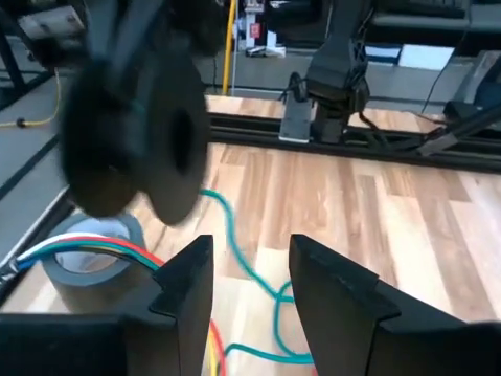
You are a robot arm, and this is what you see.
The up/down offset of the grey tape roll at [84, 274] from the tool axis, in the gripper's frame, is 13.2 cm down.
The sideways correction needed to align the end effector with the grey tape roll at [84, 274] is 13.5 cm left.
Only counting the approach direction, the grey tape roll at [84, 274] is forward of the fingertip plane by 18.3 cm.
